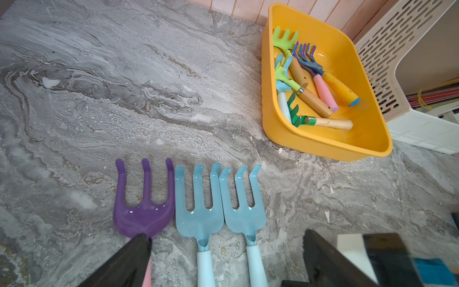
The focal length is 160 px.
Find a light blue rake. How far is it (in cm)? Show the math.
Location: (244, 219)
Endpoints: (229, 228), (265, 225)
Apparent size = √((265 − 229)² + (228 − 225)²) = 36 px
Physical size ≈ 5.4 cm
Distance = focal length × physical size ÷ apparent size = 160 × 5.4 ÷ 36 = 24.0 cm
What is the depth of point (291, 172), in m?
0.289
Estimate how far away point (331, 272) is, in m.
0.070
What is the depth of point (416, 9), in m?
0.340
